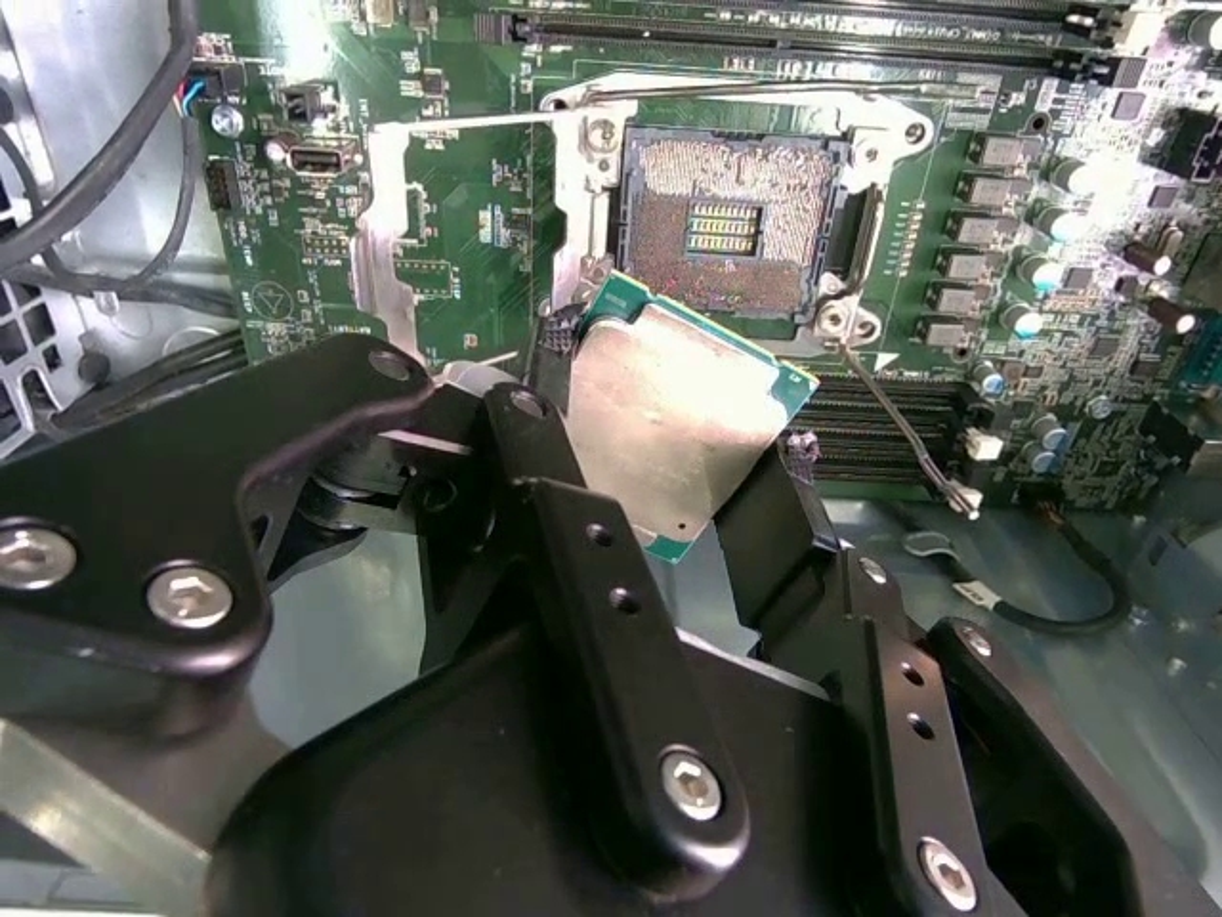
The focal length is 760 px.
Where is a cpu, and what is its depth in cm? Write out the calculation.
Pixel: (676, 409)
Edges: (576, 337), (745, 474)
Size in the image = √((745 − 576)² + (474 − 337)²) = 218 px
Real size ≈ 4.4 cm
Distance from the camera = focal length × real size ÷ size in the image = 760 × 4.4 ÷ 218 = 15.3 cm
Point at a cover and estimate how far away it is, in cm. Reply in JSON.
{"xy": [394, 232], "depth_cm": 21.4}
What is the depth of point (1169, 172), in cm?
20.3
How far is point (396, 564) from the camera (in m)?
0.226
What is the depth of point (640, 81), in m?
0.190
